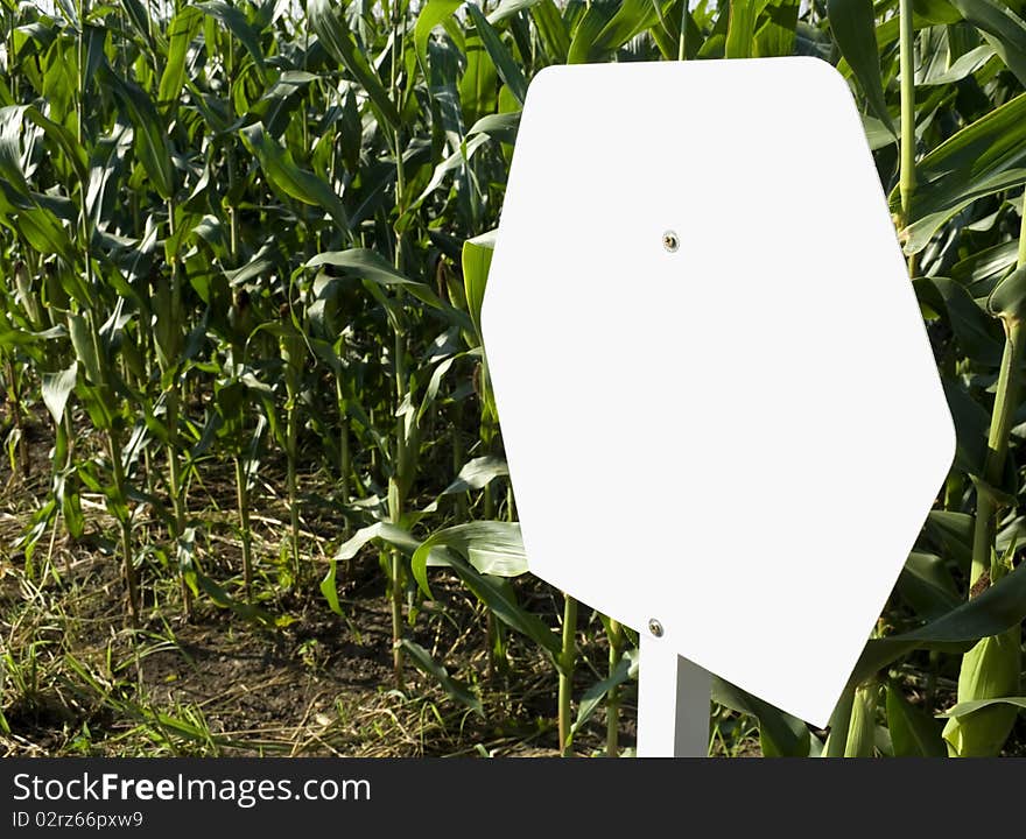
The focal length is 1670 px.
Let me know the depth of the green corn leaf located at (376, 272). Answer in cm. No need to be exact.
=> 326 centimeters.
